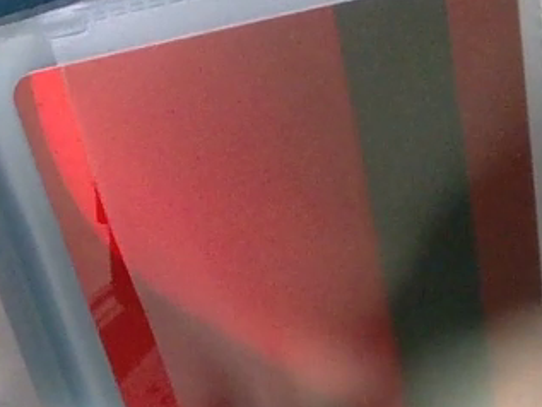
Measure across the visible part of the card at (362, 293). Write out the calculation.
True size ≈ 5.3 cm
Opposite edges: (104, 350), (539, 255)
Size in the image = √((539 − 104)² + (350 − 255)²) = 445 px
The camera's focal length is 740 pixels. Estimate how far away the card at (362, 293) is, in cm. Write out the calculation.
Depth = focal length × true size / size in the image = 740 × 5.3 / 445 = 8.8 cm
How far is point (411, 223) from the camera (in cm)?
8.3
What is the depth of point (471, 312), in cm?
8.8
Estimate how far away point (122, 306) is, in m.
0.09
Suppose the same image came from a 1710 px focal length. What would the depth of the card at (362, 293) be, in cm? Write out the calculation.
Depth = focal length × true size / size in the image = 1710 × 5.3 / 445 = 20.4 cm
